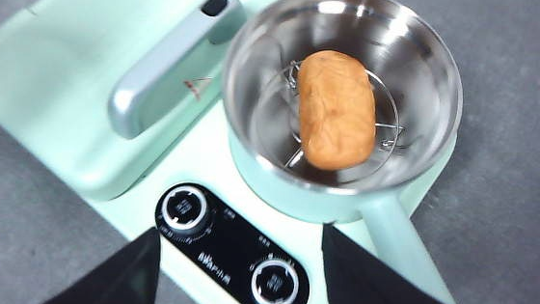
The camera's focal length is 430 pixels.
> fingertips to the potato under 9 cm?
no
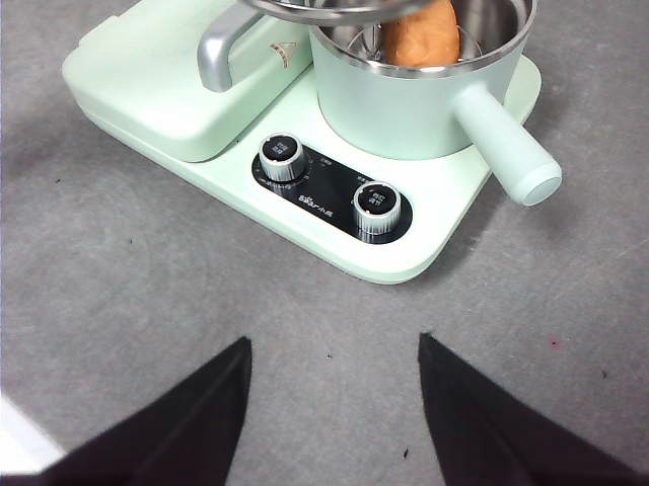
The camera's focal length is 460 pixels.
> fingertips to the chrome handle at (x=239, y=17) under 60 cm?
yes
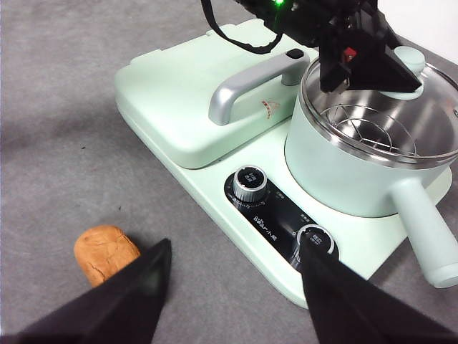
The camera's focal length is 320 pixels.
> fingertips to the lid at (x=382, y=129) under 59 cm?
yes
